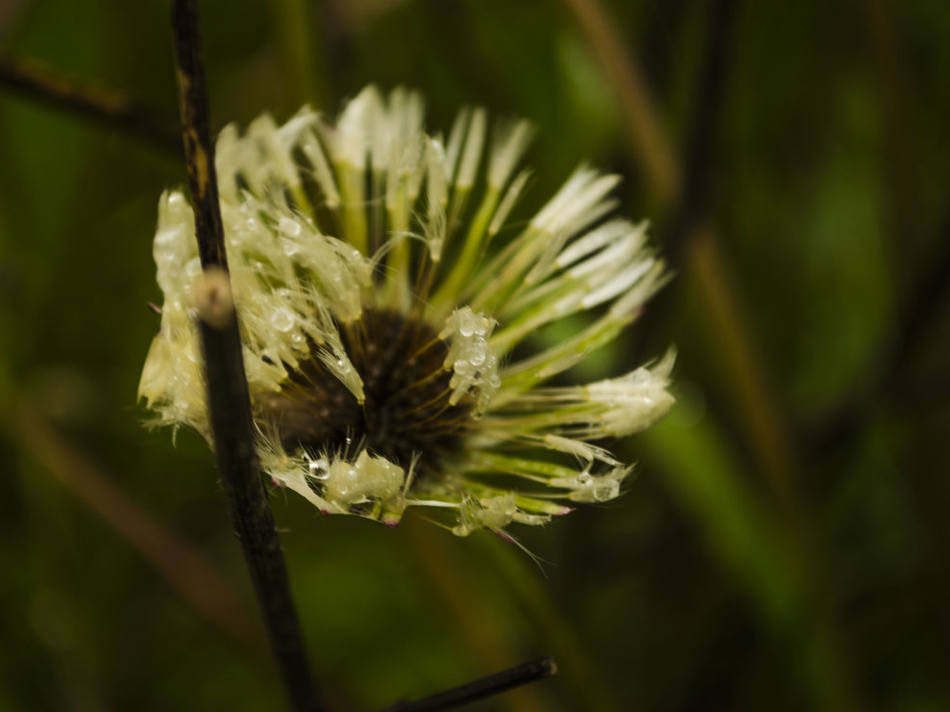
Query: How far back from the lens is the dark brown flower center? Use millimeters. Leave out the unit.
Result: 78
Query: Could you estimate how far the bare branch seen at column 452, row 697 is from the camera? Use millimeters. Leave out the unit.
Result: 65
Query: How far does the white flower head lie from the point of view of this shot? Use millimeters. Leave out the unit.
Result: 81
